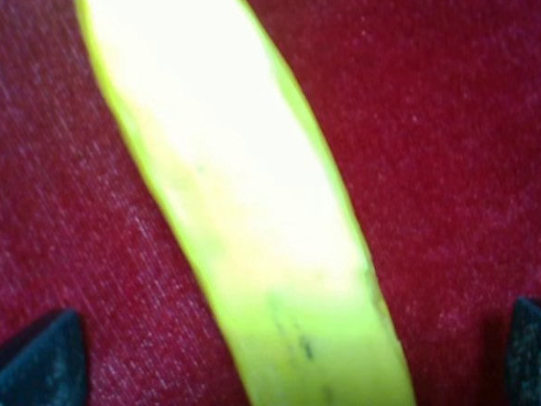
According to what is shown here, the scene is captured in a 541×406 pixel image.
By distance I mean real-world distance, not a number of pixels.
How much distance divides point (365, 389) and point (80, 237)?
68 millimetres

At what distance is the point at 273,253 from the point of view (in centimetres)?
9.2

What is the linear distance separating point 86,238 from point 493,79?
0.100 meters

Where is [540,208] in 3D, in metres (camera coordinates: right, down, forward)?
(0.065, 0.001, 0.135)

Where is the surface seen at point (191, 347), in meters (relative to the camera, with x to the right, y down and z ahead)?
(-0.018, 0.033, 0.127)

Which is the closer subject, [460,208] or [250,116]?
[250,116]

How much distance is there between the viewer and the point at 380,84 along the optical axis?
12.7cm

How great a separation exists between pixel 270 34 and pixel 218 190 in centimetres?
4.9

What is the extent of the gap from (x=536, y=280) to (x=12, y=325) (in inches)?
4.82

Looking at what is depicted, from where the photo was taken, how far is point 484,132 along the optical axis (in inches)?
5.17

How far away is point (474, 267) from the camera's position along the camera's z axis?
13.4cm

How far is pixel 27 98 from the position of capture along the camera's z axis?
118 millimetres

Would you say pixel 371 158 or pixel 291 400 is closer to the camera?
pixel 291 400

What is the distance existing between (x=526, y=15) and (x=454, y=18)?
0.018 metres

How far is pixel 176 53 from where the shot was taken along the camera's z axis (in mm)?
88

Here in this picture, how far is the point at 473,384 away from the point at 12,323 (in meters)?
0.108

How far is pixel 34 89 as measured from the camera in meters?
0.118

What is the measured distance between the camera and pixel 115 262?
0.405ft

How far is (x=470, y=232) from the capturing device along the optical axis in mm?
133

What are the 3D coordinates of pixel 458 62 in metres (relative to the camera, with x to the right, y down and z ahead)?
(0.044, -0.033, 0.129)

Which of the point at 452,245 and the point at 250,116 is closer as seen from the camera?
the point at 250,116
